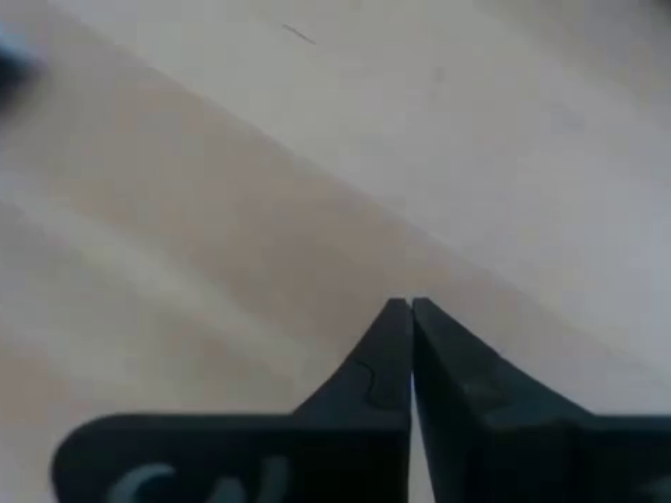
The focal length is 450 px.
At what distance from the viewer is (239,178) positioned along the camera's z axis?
153 millimetres

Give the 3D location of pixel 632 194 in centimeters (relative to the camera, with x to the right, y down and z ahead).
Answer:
(10.2, -1.9, 15.1)

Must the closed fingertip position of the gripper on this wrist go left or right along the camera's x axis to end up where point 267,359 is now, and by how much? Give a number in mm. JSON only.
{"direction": "left", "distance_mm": 39}

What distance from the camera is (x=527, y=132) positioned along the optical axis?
5.96 inches

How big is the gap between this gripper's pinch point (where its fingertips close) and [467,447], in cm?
4.9

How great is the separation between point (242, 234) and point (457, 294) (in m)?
0.07

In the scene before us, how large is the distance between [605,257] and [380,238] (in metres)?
0.08

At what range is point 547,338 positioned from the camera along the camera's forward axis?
15.1 centimetres

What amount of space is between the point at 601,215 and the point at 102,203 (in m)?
0.17

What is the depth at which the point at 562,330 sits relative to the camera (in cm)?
15.1

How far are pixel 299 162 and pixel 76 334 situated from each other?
0.09 meters

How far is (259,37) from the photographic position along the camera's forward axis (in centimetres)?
15.4

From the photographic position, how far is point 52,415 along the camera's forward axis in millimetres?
154

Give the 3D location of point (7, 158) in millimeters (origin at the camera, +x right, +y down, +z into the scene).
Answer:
(-108, -31, 155)

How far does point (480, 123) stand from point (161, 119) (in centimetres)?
10.7

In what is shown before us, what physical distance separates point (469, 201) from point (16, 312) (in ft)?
0.51

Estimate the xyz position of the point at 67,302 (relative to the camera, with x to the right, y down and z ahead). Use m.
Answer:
(-0.088, 0.017, 0.154)

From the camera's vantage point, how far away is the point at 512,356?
151 mm

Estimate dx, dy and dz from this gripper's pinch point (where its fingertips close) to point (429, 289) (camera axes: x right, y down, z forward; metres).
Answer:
(0.016, -0.006, 0.043)

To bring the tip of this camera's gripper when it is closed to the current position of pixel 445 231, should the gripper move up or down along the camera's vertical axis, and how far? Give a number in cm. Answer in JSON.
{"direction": "up", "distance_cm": 2.6}

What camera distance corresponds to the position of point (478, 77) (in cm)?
15.2

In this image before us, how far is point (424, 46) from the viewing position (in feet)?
0.50
